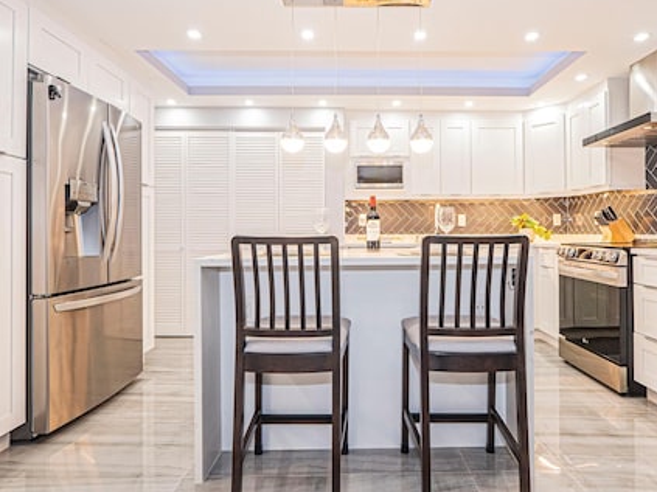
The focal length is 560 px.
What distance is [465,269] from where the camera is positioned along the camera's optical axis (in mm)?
2728

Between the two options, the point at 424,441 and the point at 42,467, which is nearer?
the point at 424,441

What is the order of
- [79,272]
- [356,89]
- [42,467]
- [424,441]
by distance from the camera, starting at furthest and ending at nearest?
[356,89], [79,272], [42,467], [424,441]

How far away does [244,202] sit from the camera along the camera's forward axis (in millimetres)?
5727

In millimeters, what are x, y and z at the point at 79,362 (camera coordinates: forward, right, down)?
(3271, -1400, 655)

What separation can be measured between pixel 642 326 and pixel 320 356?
246cm

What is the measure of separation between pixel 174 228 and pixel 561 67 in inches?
154

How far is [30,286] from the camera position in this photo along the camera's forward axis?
301 centimetres

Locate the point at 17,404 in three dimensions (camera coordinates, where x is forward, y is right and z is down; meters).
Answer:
(2.96, -1.57, 0.80)

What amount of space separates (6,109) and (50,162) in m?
0.32

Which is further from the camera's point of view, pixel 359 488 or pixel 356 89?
pixel 356 89

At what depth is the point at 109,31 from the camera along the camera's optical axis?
365cm

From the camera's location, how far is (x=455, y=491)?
235 cm

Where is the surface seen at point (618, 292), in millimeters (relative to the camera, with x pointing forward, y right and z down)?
(3661, 1956, 313)

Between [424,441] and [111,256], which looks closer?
[424,441]

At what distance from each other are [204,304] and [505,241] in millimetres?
1348

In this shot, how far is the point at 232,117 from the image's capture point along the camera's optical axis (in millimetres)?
5712

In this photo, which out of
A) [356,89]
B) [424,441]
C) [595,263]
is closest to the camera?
[424,441]

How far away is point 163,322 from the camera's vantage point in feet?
18.8

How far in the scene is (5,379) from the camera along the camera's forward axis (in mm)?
2846

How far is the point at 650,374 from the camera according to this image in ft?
11.2

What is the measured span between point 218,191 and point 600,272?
11.9ft

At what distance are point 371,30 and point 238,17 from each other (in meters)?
0.89
